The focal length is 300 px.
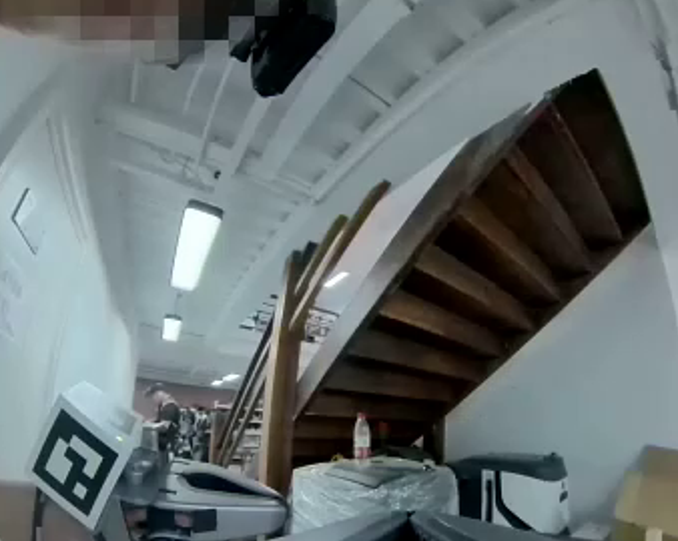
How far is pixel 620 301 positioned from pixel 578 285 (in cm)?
28.7

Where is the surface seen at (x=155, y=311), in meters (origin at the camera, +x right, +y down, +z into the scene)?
(-2.418, 0.418, 3.883)

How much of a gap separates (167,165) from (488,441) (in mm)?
2518

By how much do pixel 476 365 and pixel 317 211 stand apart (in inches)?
57.10

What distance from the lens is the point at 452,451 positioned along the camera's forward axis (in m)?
1.903

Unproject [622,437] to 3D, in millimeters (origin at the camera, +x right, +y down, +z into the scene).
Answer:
(1533, 838, 993)

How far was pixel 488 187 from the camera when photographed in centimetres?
115.8

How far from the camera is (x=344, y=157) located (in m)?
1.498

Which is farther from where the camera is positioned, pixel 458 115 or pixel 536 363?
pixel 536 363

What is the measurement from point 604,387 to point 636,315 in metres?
0.482

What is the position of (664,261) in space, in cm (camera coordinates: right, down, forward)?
(183.4, -20.5, 115.6)

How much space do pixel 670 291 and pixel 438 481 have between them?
66.84 inches

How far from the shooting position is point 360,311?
135.2cm

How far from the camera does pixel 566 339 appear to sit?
1504mm

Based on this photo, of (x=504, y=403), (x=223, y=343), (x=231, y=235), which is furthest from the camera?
(x=223, y=343)

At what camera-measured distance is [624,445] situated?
0.964 metres

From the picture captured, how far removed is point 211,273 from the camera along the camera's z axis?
2903 mm

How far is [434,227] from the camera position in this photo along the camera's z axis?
1126 millimetres

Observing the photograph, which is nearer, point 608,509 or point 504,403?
point 608,509

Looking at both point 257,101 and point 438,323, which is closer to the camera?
point 257,101

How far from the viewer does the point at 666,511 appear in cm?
42.3

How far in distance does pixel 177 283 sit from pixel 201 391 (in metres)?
2.762

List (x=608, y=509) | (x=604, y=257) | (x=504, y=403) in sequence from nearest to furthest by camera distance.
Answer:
(x=608, y=509)
(x=604, y=257)
(x=504, y=403)
